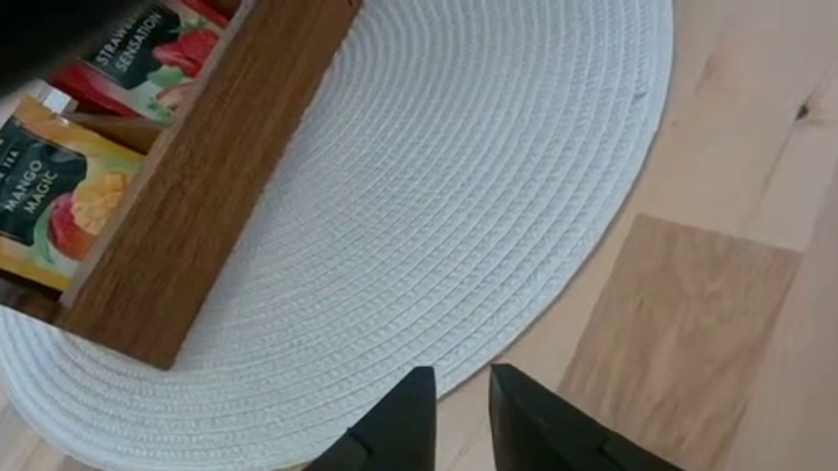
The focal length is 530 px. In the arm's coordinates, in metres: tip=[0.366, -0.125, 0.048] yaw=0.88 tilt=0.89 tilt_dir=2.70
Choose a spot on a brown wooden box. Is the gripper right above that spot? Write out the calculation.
Brown wooden box: pixel (128, 305)
Spot straight below the gripper: (508, 452)
Error right in the image ≈ -0.129 m
Error up in the image ≈ 0.054 m
Image right, in the arm's axes = (cos(yaw), sin(yaw)) = (cos(0.88), sin(0.88)) = (0.637, 0.771)
Image up, in the arm's axes = (-sin(yaw), cos(yaw)) = (-0.771, 0.637)
Move = error right × image right + error up × image up = -0.129 × (0.637, 0.771) + 0.054 × (-0.771, 0.637) = (-0.124, -0.065) m
Target = tip + move = (0.366, -0.125) + (-0.124, -0.065) = (0.242, -0.190) m
Length of the move = √((-0.124)² + (-0.065)²) = 0.140 m
Lined up (within 0.02 m)? 0.140 ≥ 0.02, so no
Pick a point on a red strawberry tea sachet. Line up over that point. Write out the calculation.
Red strawberry tea sachet: pixel (136, 74)
Spot straight below the gripper: (508, 452)
Error right in the image ≈ -0.134 m
Error up in the image ≈ 0.151 m
Image right, in the arm's axes = (cos(yaw), sin(yaw)) = (cos(0.88), sin(0.88)) = (0.637, 0.771)
Image up, in the arm's axes = (-sin(yaw), cos(yaw)) = (-0.771, 0.637)
Move = error right × image right + error up × image up = -0.134 × (0.637, 0.771) + 0.151 × (-0.771, 0.637) = (-0.202, -0.007) m
Target = tip + move = (0.366, -0.125) + (-0.202, -0.007) = (0.164, -0.132) m
Length of the move = √((-0.202)² + (-0.007)²) = 0.202 m
Lined up before moving (within 0.02 m)? 0.202 ≥ 0.02, so no
